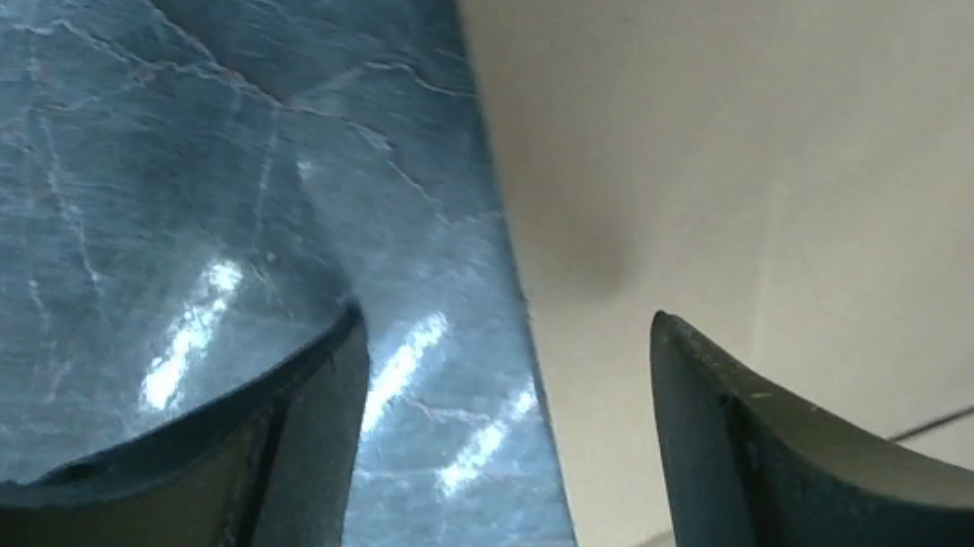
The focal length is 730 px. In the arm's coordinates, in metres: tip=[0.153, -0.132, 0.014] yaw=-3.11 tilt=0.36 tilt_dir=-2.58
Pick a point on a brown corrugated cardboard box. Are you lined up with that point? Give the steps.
Brown corrugated cardboard box: at (783, 34)
Going straight down, the gripper lands at: (489, 304)
Error right in the image ≈ 0.058 m
Error up in the image ≈ 0.054 m
Image right, in the arm's axes = (cos(yaw), sin(yaw)) = (cos(-3.11), sin(-3.11)) = (-1.000, -0.032)
Image up, in the arm's axes = (-sin(yaw), cos(yaw)) = (0.032, -1.000)
Move = error right · image right + error up · image up = 0.058 · (-1.000, -0.032) + 0.054 · (0.032, -1.000) = (-0.056, -0.056) m
Target = tip + move = (0.153, -0.132) + (-0.056, -0.056) = (0.097, -0.188) m
Distance to move = √((-0.056)² + (-0.056)²) = 0.079 m
Lined up (within 0.02 m)? 0.079 ≥ 0.02, so no
